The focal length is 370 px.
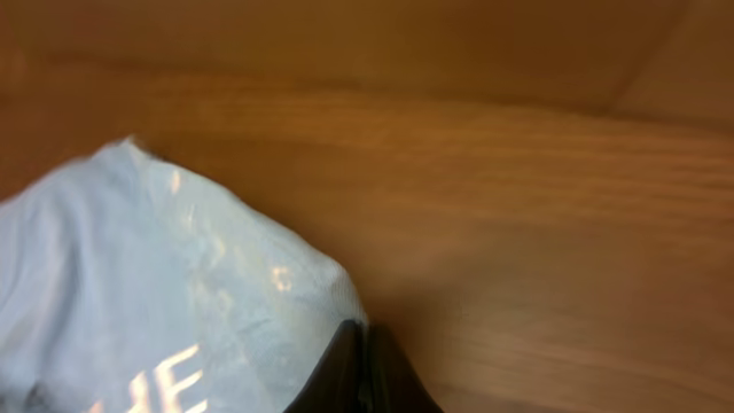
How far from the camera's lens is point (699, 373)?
0.155 meters

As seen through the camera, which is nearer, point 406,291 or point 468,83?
point 406,291

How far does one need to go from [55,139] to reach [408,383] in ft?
1.021

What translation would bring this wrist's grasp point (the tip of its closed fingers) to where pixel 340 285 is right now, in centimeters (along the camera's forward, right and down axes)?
(8.5, -1.1, 0.4)

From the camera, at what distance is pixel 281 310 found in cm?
18.0

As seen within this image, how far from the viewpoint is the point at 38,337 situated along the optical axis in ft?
0.667

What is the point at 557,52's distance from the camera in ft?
0.621

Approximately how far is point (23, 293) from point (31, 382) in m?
0.052

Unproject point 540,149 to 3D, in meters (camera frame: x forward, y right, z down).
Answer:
(0.202, 0.096, -0.030)

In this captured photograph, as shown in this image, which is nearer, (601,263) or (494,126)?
(601,263)

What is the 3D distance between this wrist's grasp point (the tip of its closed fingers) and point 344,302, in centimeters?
8.3

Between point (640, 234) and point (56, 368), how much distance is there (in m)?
0.308

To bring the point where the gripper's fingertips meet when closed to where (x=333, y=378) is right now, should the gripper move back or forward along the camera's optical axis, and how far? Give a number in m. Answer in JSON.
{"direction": "back", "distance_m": 0.031}

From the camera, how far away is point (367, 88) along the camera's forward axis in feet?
0.771

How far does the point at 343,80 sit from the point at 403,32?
53mm

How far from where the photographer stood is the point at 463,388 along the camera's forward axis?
166mm

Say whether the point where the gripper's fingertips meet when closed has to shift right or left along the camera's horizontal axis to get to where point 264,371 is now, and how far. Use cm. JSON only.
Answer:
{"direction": "left", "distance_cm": 4.7}

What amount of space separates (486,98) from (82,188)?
25.7 centimetres

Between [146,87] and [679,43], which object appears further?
[146,87]

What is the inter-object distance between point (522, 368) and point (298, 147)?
16.7 cm

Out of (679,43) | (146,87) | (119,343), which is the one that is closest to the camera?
(679,43)

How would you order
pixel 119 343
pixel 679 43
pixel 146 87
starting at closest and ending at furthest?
pixel 679 43, pixel 119 343, pixel 146 87

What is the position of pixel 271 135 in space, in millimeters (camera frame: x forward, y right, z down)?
(233, -58, -43)

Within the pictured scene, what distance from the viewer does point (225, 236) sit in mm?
199

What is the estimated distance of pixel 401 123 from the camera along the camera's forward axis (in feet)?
0.728

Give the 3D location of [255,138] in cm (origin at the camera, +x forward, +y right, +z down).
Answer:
(23.5, -6.9, -4.2)

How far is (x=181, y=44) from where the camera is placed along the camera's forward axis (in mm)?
260
